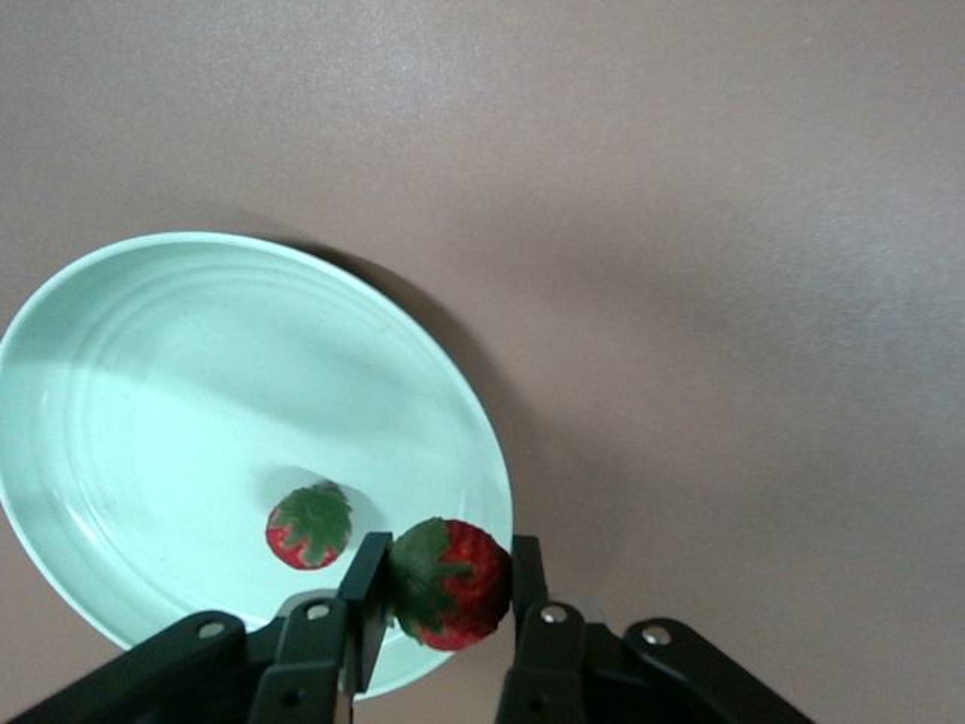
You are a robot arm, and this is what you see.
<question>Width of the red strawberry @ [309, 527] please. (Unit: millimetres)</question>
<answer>30 mm.</answer>
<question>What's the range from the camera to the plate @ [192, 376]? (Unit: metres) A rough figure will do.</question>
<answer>0.22 m.</answer>
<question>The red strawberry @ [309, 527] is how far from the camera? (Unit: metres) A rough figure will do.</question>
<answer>0.21 m.</answer>
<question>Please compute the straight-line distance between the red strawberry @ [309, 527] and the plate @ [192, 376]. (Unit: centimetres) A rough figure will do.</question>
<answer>7 cm.</answer>
